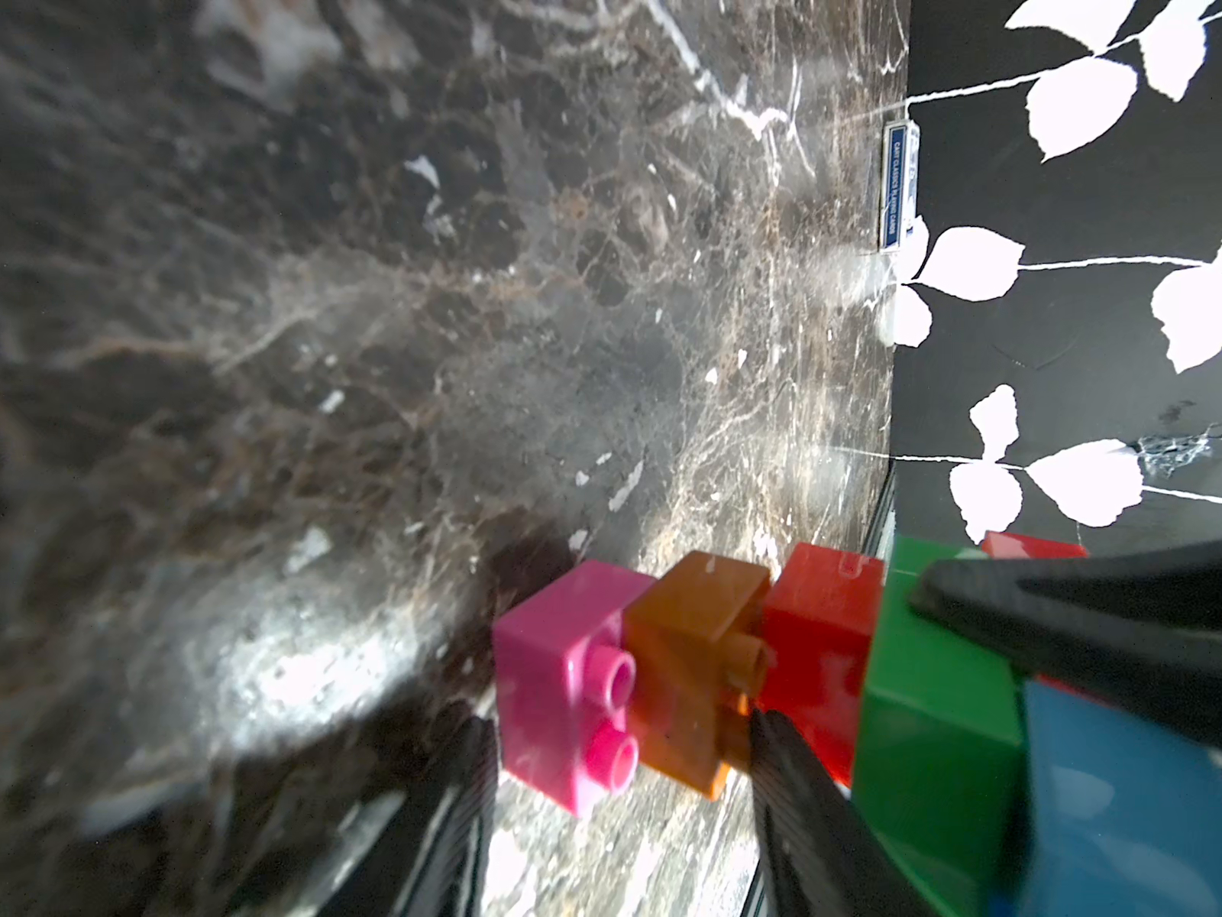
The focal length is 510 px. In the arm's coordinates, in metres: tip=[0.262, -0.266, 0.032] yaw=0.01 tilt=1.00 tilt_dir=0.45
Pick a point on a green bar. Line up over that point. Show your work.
Green bar: pixel (939, 746)
Where the gripper would land: (608, 735)
Offset right in the image ≈ 0.003 m
Offset up in the image ≈ 0.016 m, ignoring height (the point only appears below the landing spot because of the viewpoint)
Image right, in the arm's axes = (cos(yaw), sin(yaw)) = (cos(0.01), sin(0.01)) = (1.000, 0.010)
Image up, in the arm's axes = (-sin(yaw), cos(yaw)) = (-0.010, 1.000)
Move = offset right · image right + offset up · image up = 0.003 · (1.000, 0.010) + 0.016 · (-0.010, 1.000) = (0.003, 0.016) m
New position = tip + move = (0.262, -0.266) + (0.003, 0.016) = (0.265, -0.250) m
Distance to move = √(0.003² + 0.016²) = 0.016 m
Lined up before the move (within 0.02 m)? 0.016 < 0.02, so yes
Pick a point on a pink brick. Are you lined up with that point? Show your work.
Pink brick: pixel (563, 663)
Where the gripper would land: (608, 735)
Offset right in the image ≈ -0.008 m
Offset up in the image ≈ 0.015 m
Image right, in the arm's axes = (cos(yaw), sin(yaw)) = (cos(0.01), sin(0.01)) = (1.000, 0.010)
Image up, in the arm's axes = (-sin(yaw), cos(yaw)) = (-0.010, 1.000)
Move = offset right · image right + offset up · image up = -0.008 · (1.000, 0.010) + 0.015 · (-0.010, 1.000) = (-0.008, 0.015) m
New position = tip + move = (0.262, -0.266) + (-0.008, 0.015) = (0.254, -0.251) m
Distance to move = √((-0.008)² + 0.015²) = 0.017 m
Lined up (within 0.02 m)? 0.017 < 0.02, so yes
